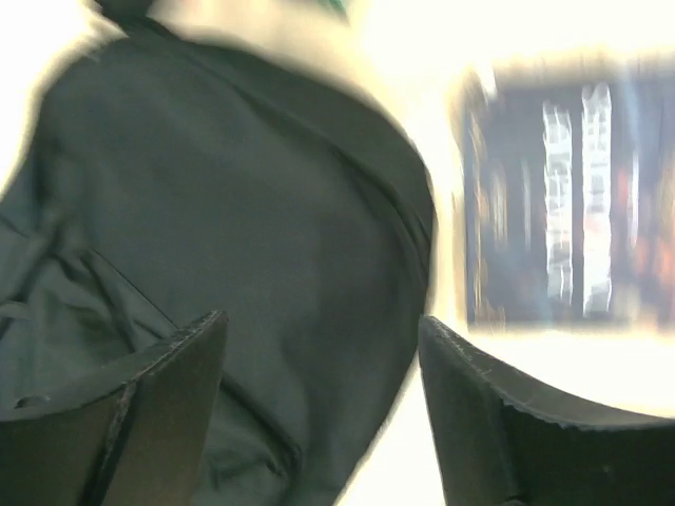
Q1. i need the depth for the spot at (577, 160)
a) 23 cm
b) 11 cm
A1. a) 23 cm

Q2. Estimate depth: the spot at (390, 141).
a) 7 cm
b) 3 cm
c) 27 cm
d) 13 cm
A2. c) 27 cm

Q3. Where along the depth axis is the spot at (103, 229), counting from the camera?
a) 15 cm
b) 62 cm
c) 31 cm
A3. c) 31 cm

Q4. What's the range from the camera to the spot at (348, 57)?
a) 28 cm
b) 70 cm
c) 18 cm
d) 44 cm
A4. a) 28 cm

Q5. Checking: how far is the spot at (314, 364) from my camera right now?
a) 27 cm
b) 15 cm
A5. a) 27 cm

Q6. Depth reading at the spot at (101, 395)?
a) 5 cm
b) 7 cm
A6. b) 7 cm

